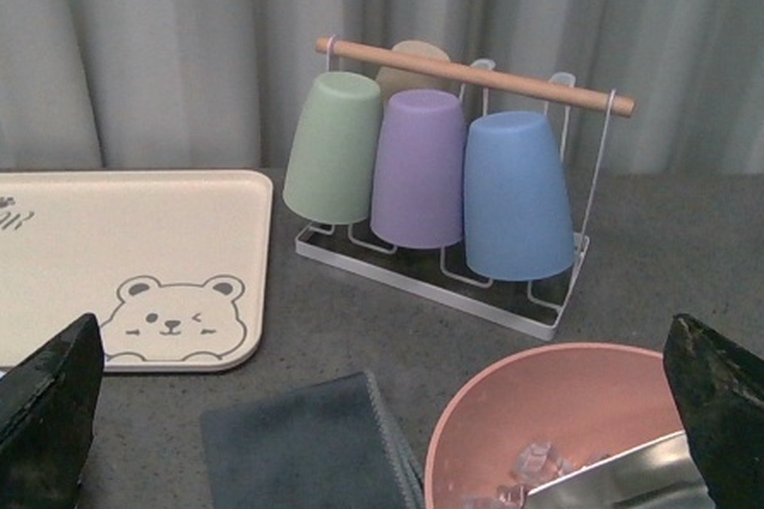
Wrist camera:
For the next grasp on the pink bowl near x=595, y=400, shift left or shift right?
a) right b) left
a) right
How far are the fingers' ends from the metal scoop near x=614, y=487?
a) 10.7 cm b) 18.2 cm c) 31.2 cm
c) 31.2 cm
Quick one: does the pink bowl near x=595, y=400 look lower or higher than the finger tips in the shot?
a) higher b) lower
b) lower
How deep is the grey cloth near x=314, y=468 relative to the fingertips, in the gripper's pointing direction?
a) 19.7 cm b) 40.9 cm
a) 19.7 cm
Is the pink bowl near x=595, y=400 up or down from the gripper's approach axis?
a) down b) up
a) down
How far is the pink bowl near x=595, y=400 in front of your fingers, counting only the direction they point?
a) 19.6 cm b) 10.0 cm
a) 19.6 cm
